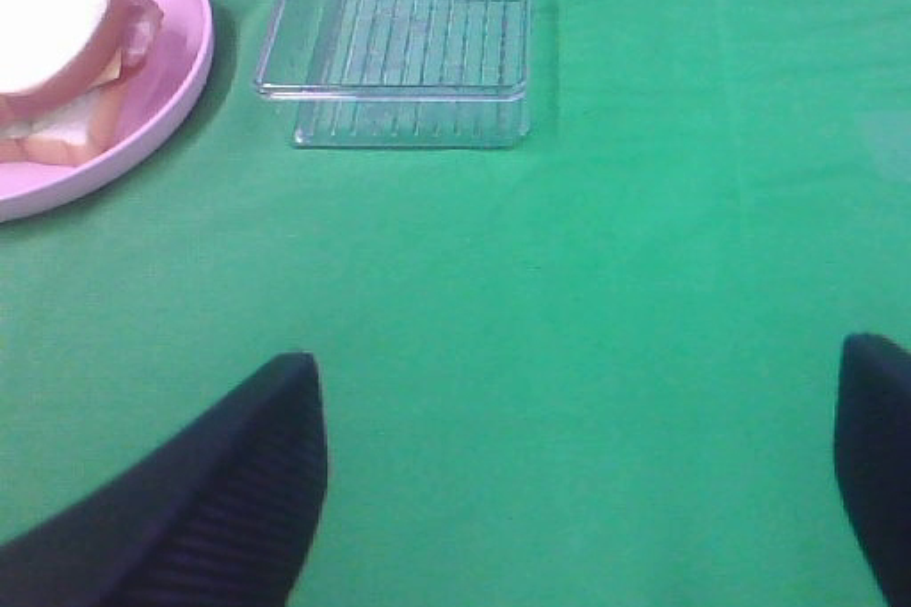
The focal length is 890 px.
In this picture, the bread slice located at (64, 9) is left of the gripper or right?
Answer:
Left, I think.
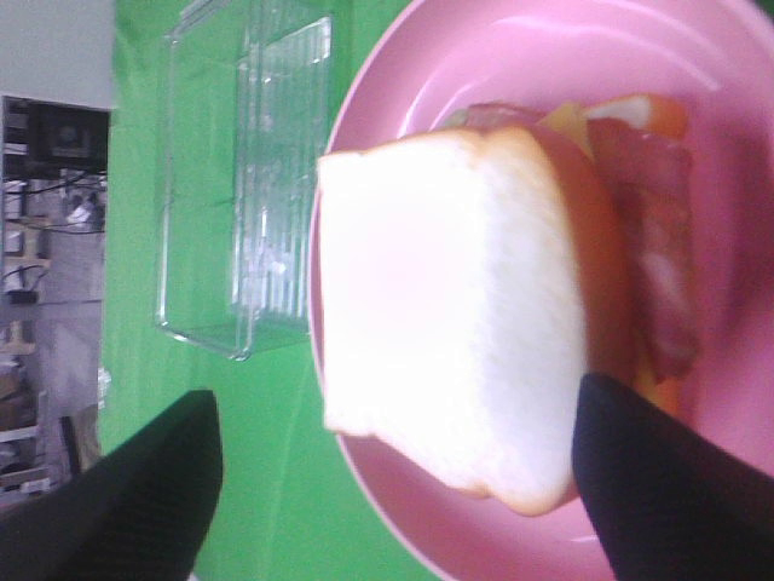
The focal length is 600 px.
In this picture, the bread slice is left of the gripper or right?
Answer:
Right, I think.
